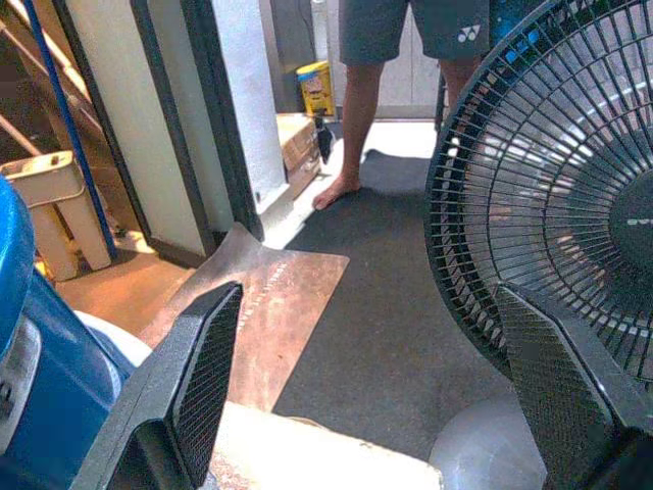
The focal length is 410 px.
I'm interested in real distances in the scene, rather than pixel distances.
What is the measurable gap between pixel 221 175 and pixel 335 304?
46.6 centimetres

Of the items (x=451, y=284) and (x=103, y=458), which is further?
(x=451, y=284)

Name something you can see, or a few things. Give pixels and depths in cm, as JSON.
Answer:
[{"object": "fan", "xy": [551, 195], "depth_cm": 29.4}]

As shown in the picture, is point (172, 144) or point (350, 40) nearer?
point (172, 144)

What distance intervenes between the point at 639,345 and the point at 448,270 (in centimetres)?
13.5

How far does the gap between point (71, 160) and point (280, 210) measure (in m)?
0.592

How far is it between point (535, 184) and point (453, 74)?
3.138 ft

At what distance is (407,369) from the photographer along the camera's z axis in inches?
30.81

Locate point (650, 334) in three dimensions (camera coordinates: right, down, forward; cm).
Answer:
(21.8, 6.3, 27.7)

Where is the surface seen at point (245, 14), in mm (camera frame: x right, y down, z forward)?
(-208, -581, 1054)

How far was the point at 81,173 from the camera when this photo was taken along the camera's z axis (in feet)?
3.816

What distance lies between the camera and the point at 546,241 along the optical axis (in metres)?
0.303

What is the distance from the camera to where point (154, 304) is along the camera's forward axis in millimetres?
1065

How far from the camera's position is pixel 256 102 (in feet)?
3.720

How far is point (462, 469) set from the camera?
60.0 centimetres

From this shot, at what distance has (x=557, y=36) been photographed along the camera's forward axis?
260 mm

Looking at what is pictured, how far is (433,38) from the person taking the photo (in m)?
1.059
